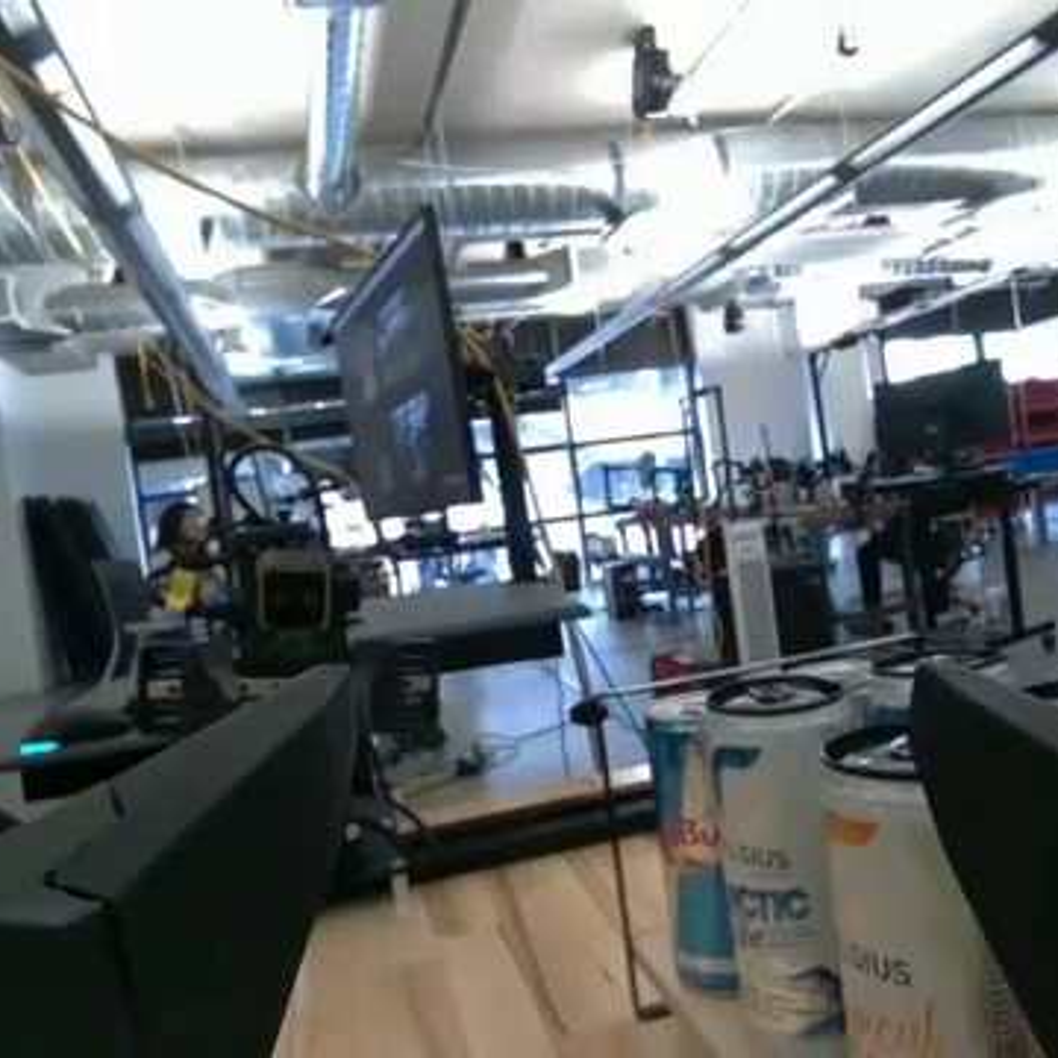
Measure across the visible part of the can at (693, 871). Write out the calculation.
Actual size ≈ 13.8 cm
Endpoints: (673, 699), (707, 988)
Apparent size = √((707 − 673)² + (988 − 699)²) = 291 px
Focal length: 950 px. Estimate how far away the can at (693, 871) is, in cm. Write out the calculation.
Depth = focal length × actual size ÷ apparent size = 950 × 13.8 ÷ 291 = 45.1 cm
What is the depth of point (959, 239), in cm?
526.6
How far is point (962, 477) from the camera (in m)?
4.523
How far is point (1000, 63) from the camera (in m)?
3.685
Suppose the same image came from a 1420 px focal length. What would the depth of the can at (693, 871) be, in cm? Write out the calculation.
Depth = focal length × actual size ÷ apparent size = 1420 × 13.8 ÷ 291 = 67.3 cm
